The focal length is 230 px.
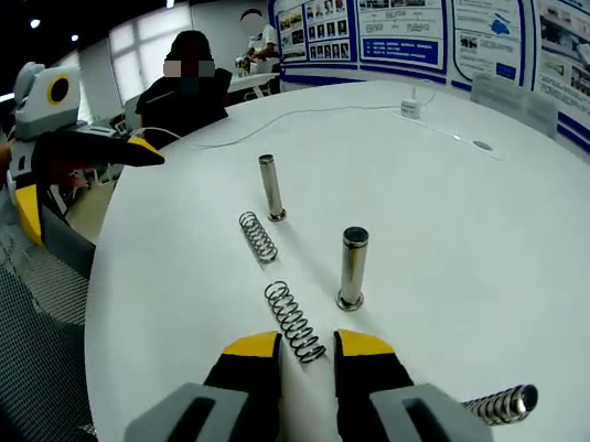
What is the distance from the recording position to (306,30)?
2.730 m

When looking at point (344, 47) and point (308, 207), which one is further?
point (344, 47)

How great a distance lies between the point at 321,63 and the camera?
289.4 cm

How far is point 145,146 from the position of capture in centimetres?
18.9

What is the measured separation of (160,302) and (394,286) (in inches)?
6.66

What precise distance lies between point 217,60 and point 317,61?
192.9 cm

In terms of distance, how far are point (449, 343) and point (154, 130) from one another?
60.0 cm

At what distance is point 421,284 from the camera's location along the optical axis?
0.439 feet

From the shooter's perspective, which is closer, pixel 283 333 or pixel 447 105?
pixel 283 333

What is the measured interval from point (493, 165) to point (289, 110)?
17.59 inches

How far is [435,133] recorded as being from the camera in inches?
13.28

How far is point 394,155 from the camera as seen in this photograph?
27.8 cm

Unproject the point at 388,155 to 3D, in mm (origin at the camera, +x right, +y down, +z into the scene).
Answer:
(121, -86, 278)

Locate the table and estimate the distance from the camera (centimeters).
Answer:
(206, 187), 27.0 centimeters

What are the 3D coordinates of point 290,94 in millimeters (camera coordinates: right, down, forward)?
(-20, -437, 718)

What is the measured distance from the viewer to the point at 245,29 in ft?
10.714

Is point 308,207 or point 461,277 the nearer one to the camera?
point 461,277

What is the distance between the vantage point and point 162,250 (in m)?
0.193
